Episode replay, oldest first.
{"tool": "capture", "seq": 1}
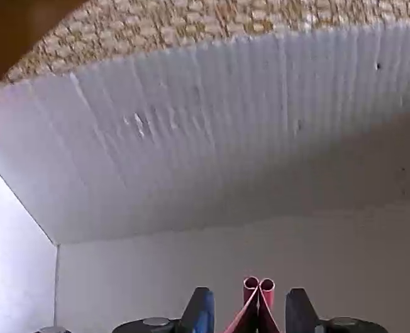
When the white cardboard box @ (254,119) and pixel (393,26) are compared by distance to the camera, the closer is pixel (393,26).
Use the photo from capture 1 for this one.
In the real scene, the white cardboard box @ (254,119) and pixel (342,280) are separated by 3.5in, point to point.
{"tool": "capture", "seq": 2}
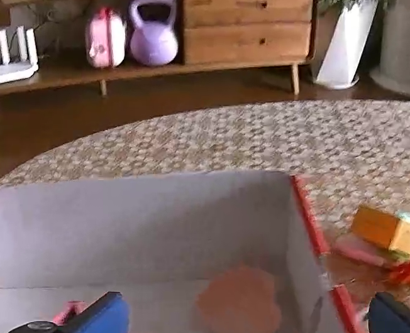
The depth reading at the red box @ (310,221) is 12.4in.
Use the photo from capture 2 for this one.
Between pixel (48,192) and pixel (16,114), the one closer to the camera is pixel (48,192).
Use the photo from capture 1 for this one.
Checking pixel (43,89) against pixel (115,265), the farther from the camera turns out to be pixel (115,265).
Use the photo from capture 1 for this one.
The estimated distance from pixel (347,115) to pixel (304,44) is 1.6in.
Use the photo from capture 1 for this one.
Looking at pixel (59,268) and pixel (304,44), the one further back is pixel (59,268).
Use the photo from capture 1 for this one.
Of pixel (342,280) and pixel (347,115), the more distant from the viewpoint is pixel (342,280).
